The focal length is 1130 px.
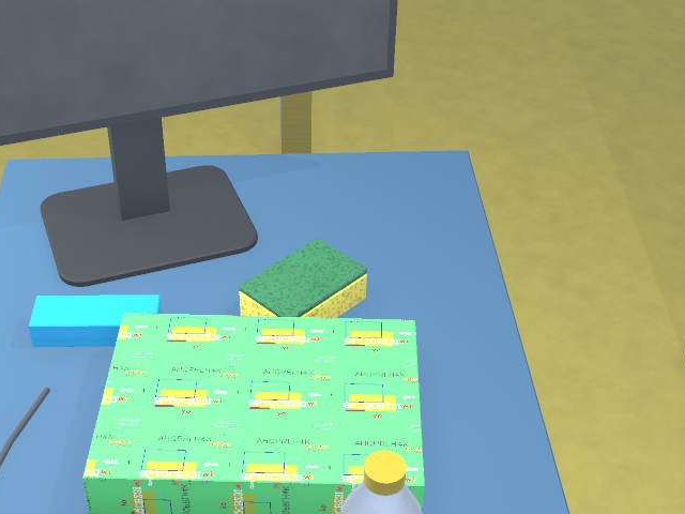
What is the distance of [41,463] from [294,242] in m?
0.39

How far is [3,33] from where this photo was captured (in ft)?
3.54

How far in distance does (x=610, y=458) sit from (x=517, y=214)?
0.81 m

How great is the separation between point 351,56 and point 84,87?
11.49 inches

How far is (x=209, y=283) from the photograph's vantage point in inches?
47.45

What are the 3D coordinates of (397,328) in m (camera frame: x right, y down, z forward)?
(0.053, 0.068, 1.080)

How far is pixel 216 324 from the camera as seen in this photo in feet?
3.54

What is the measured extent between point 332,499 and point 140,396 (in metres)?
0.20

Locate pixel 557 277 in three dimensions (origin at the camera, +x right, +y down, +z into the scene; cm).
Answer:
(50.3, 4.9, 265.7)

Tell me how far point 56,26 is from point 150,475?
0.45m

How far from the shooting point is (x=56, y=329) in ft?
3.63

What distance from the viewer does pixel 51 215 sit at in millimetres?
1276

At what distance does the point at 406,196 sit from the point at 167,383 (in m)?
0.44

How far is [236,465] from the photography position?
3.094 ft

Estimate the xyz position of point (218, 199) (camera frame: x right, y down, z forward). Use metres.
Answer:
(-0.143, -0.066, 1.307)

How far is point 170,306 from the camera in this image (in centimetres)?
117.4

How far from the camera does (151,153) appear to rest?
1.23 meters

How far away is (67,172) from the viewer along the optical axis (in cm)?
136.0
